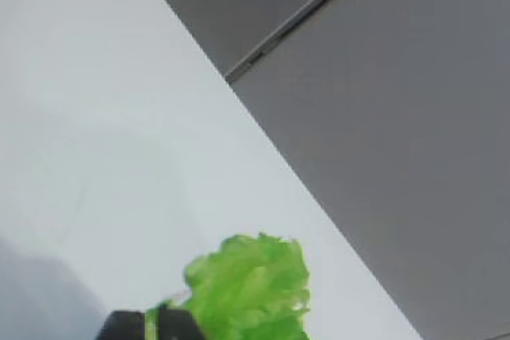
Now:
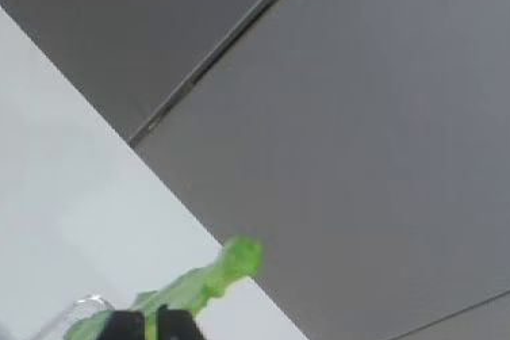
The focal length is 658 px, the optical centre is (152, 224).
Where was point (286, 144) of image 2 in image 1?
[374, 119]
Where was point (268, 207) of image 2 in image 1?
[342, 189]
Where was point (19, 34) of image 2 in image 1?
out of view
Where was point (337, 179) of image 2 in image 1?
[428, 164]
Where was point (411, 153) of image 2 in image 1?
out of view
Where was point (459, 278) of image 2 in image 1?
out of view
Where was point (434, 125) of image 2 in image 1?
out of view
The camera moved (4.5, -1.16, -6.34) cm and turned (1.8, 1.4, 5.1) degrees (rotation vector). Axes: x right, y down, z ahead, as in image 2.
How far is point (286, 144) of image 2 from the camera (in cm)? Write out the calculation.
Match in image 1: (374, 119)
Lens distortion: small
With the camera's turn undone = (374, 119) rotated by (-1.8, -1.4, -5.1) degrees = (346, 122)
Parallax in x = 346 − 286 = 60 px
Pixels from centre = 346 − 152 = 194 px
Depth = (focal length × move right − pixels from centre × move ahead) / parallax = (658 × 4.5 − 194 × (-6.34)) / 60 = (2961 − (-1229.96)) / 60 = 4190.96 / 60 = 69.8 cm
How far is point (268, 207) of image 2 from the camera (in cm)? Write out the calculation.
Match in image 1: (342, 189)
Lens distortion: small
With the camera's turn undone = (342, 189) rotated by (-1.8, -1.4, -5.1) degrees = (322, 194)
Parallax in x = 322 − 268 = 54 px
Pixels from centre = 322 − 152 = 170 px
Depth = (focal length × move right − pixels from centre × move ahead) / parallax = (658 × 4.5 − 170 × (-6.34)) / 54 = (2961 − (-1077.8)) / 54 = 4038.8 / 54 = 74.8 cm
